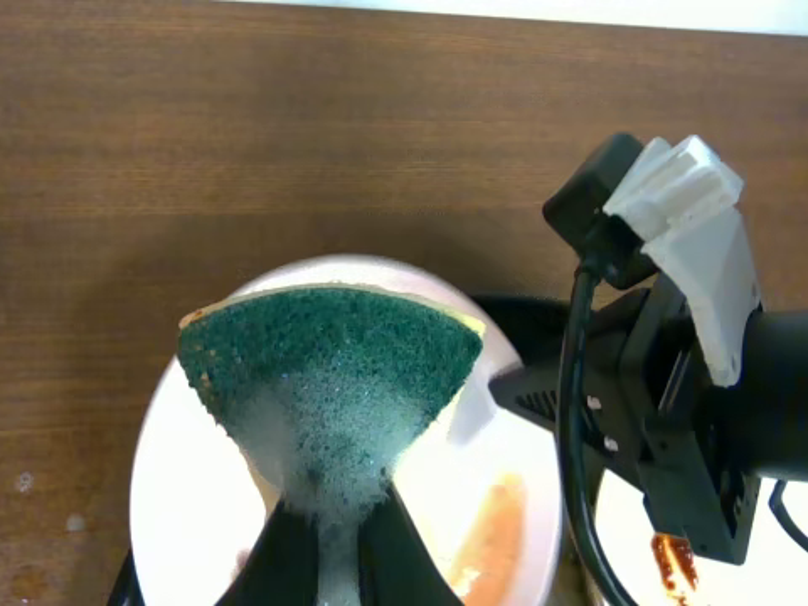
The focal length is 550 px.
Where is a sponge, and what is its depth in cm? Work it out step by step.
Pixel: (327, 367)
Edge pixels: (179, 354), (394, 459)
Apparent size = √((394 − 179)² + (459 − 354)²) = 239 px
True size ≈ 3.6 cm
Depth = focal length × true size / apparent size = 550 × 3.6 / 239 = 8.3 cm
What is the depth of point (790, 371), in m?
0.161
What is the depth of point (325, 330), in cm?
8.1
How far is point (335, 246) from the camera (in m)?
0.294
